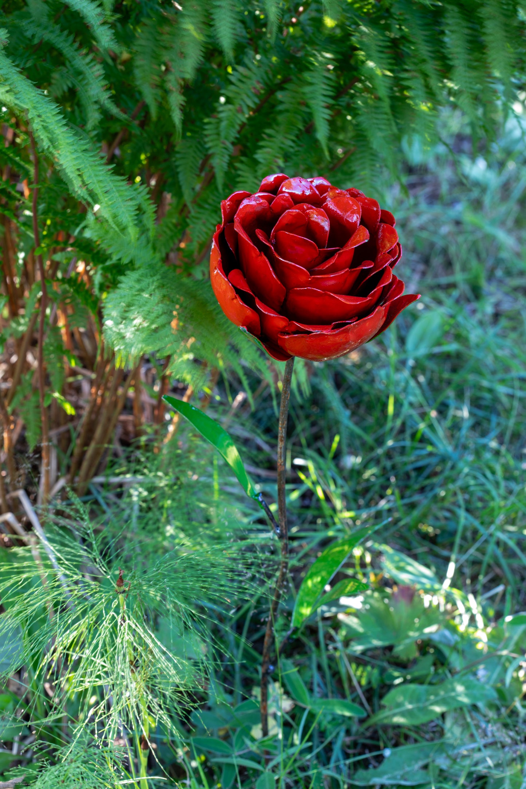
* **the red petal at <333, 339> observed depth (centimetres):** 52.1
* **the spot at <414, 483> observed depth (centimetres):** 110.9
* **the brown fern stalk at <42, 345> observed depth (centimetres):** 76.5
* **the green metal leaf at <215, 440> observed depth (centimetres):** 59.1
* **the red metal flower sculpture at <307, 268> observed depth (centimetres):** 54.6
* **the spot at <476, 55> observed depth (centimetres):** 69.6
